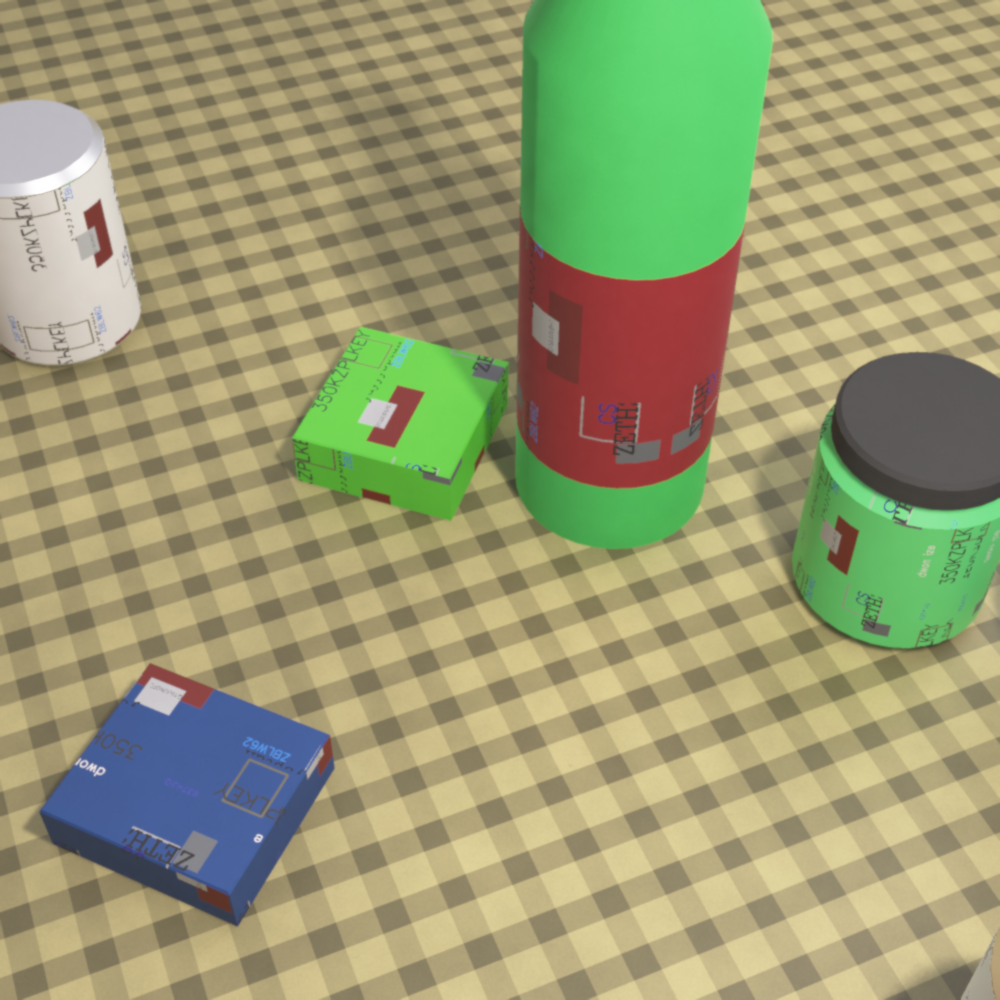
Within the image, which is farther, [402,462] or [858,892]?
[402,462]

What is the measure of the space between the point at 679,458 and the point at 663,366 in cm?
6.0

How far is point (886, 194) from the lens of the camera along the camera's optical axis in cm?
86.0

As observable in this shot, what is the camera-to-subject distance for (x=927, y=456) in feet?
1.914

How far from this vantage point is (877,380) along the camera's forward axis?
611 mm

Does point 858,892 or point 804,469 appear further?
point 804,469

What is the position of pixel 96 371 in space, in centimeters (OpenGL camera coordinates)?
(-20.0, 6.4, -76.1)

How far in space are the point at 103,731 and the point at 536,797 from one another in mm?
169

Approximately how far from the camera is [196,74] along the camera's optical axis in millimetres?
938

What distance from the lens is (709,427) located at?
66.1 cm

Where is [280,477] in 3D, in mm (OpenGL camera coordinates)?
(-102, 10, -714)

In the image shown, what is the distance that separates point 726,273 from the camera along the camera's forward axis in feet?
1.939

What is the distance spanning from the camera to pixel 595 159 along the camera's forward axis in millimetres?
535

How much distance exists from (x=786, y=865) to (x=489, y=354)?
1.004 ft

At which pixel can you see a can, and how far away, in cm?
(60,239), 70.6 cm

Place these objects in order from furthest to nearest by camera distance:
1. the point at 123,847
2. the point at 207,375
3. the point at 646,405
the point at 207,375, the point at 646,405, the point at 123,847

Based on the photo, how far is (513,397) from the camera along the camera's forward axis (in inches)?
29.52

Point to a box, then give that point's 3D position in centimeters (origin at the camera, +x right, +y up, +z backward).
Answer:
(402,422), at (-4.4, 3.5, -69.6)

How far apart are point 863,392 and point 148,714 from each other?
30.7 centimetres
